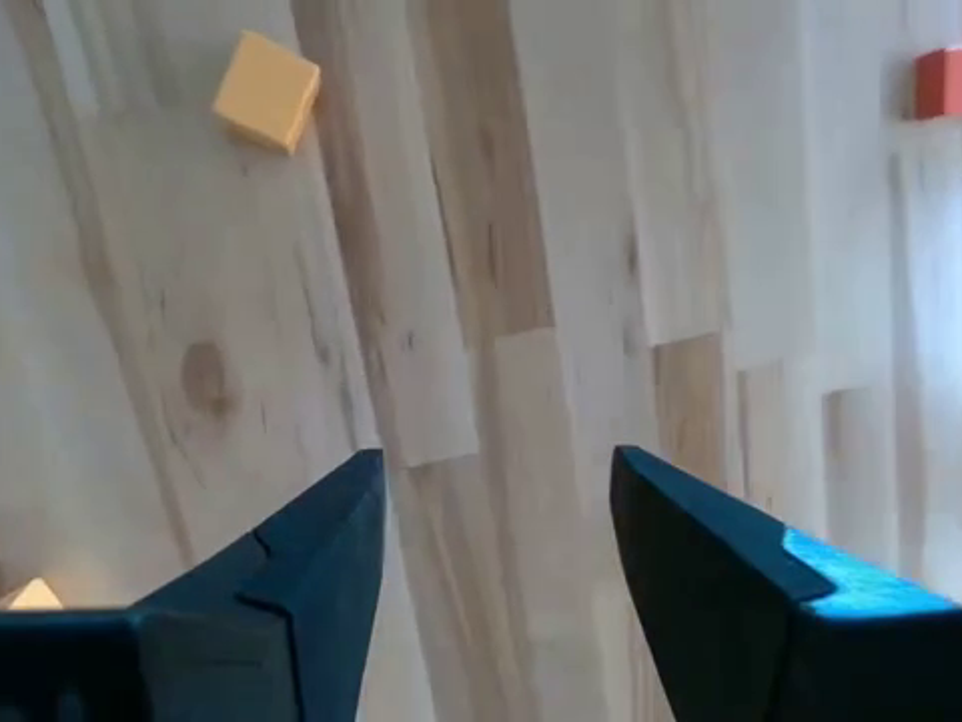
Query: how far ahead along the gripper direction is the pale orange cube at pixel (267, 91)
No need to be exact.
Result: About 15 cm, forward only.
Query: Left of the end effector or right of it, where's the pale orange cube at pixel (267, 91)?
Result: left
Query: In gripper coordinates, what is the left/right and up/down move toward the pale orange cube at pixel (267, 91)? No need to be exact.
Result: It's 7 cm left and 6 cm up.
